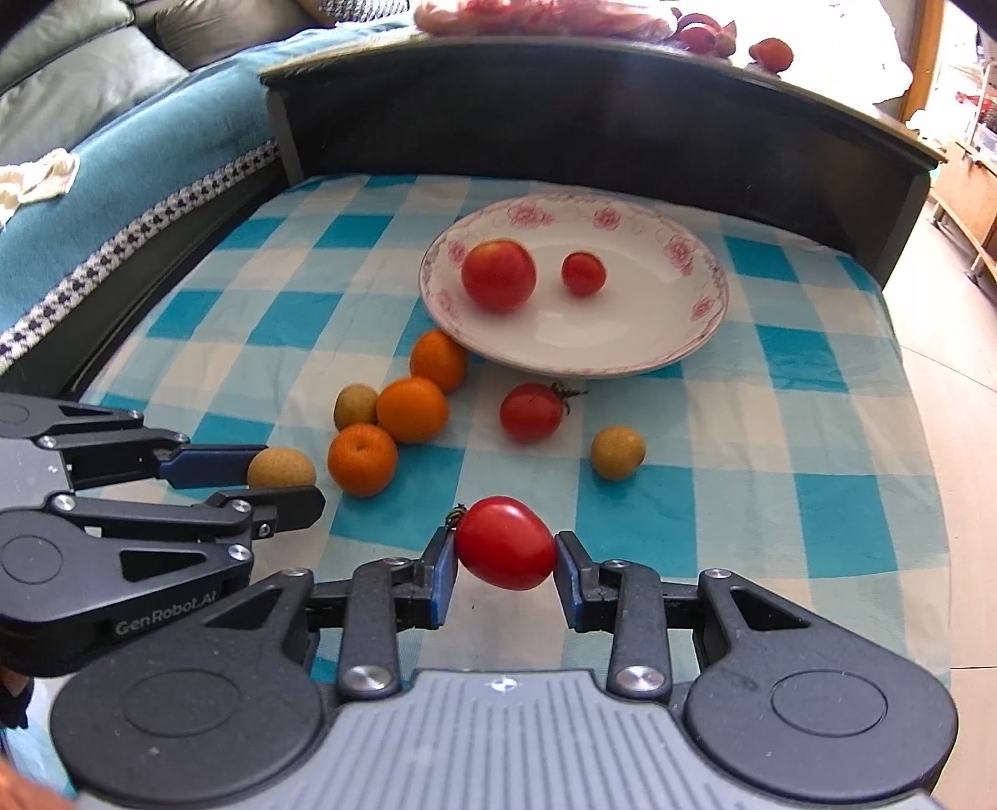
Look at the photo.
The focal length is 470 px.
What distance is the red tomato seen at (503,544) from the camera at, in inches? Digits only. 5.0
width check, the red tomato seen at (503,544) vs 2in: is it wider
Reply YES or NO. NO
Which is at a greater distance from the camera, the orange seen at (361,451) or the flowered white plate seen at (659,304)? flowered white plate
